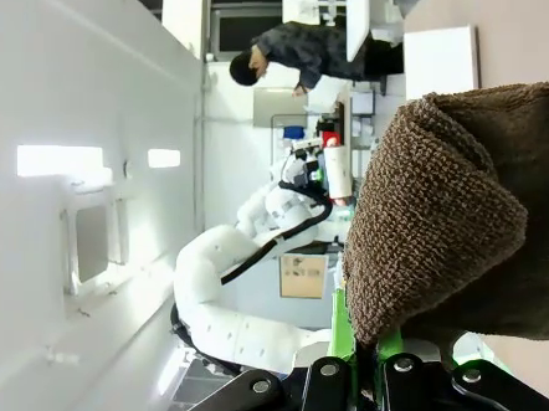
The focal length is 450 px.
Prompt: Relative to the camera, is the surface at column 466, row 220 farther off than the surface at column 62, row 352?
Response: no

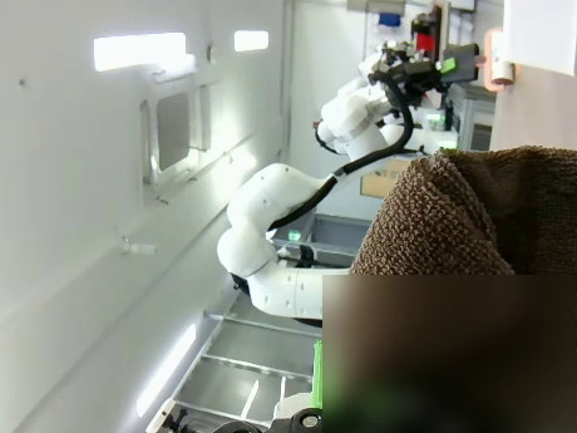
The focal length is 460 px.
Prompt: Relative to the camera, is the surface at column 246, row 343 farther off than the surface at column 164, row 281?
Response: yes

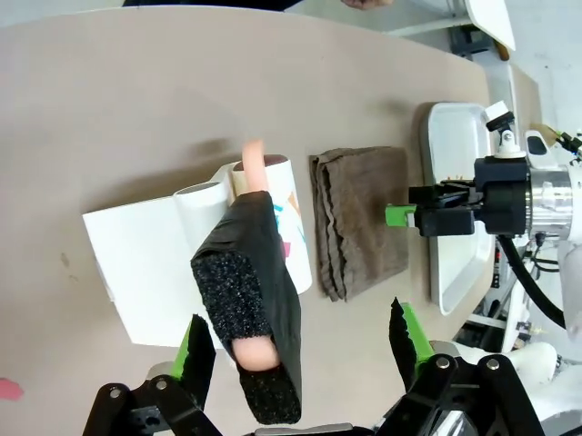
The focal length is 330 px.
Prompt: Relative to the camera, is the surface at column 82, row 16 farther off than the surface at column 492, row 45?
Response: no

